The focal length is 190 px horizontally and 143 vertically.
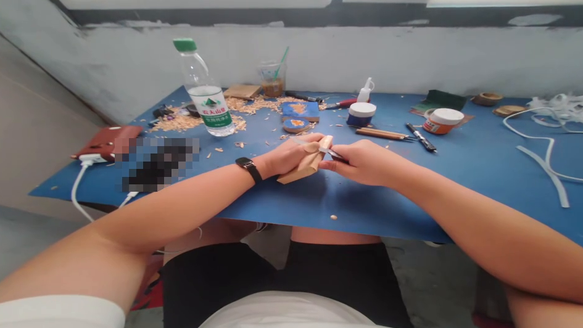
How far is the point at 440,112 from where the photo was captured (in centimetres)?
45.9

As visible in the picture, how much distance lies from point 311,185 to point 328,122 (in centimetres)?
27.0

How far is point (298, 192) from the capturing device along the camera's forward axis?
333 millimetres

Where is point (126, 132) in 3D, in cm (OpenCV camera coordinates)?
(-39.1, -9.8, 47.3)

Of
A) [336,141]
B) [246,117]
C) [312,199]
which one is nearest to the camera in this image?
[312,199]

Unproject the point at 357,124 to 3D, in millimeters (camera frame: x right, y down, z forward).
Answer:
(167, -129, 489)

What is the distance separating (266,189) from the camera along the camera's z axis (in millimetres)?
336

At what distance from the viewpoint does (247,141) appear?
1.516 ft

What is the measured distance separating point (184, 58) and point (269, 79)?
303mm

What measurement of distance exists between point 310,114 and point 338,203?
1.087 feet

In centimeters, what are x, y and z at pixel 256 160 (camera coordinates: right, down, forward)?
(-5.7, -0.7, 32.0)

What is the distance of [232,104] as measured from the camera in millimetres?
614

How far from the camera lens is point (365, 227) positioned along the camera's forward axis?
28.5 cm

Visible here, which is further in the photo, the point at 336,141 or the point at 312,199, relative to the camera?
the point at 336,141

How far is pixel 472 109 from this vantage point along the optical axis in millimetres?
570

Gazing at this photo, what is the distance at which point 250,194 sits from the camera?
327mm

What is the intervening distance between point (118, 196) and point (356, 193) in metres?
0.436

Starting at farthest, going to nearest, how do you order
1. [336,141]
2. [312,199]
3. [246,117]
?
[246,117] > [336,141] > [312,199]

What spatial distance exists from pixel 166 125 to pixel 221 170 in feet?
1.166

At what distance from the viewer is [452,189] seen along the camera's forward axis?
0.235 m

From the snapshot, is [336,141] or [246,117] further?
[246,117]

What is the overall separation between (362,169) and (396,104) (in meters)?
0.470
